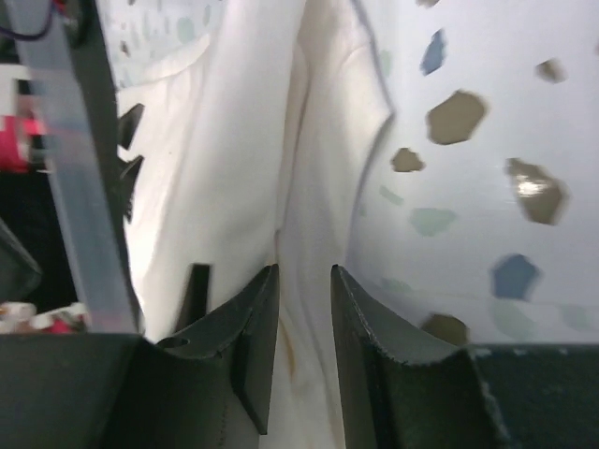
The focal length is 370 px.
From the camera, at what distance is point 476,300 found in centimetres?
11.5

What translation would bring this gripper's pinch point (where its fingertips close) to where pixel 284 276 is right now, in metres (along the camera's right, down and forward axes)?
(-0.009, 0.003, 0.019)

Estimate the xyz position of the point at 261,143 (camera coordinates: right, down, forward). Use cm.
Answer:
(-1.8, -3.5, 15.0)

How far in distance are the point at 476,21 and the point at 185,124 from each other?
148mm

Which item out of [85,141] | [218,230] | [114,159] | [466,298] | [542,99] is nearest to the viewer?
[542,99]

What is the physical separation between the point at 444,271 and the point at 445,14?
0.256 ft

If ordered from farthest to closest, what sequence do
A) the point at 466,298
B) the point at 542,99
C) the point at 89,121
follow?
the point at 89,121 > the point at 466,298 > the point at 542,99

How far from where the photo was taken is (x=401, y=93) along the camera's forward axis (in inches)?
4.73

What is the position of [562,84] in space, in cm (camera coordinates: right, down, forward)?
(6.1, -3.5, 8.7)

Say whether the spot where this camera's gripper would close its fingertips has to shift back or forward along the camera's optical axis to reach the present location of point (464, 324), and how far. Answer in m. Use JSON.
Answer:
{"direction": "back", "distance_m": 0.030}

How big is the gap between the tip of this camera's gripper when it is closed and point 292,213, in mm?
29

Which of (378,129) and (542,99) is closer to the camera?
(542,99)

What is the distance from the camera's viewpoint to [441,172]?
0.379 ft

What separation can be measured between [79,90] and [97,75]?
0.286 ft

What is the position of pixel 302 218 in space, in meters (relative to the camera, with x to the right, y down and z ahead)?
(-0.002, -0.005, 0.159)

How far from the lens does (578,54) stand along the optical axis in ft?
0.274

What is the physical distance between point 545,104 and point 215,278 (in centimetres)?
12.7

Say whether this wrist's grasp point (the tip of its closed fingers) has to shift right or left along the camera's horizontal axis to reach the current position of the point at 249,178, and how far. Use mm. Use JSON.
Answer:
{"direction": "left", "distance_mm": 22}

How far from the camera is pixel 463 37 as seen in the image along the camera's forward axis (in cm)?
10.2

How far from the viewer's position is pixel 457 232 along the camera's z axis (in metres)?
0.115

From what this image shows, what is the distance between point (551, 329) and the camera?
10.0 cm

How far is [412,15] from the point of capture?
11.2cm

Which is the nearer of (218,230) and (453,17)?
(453,17)

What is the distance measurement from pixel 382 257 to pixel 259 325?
0.209 feet

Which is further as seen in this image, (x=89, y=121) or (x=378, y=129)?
(x=89, y=121)

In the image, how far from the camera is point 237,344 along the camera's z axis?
7.5cm

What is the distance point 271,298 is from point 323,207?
0.048 m
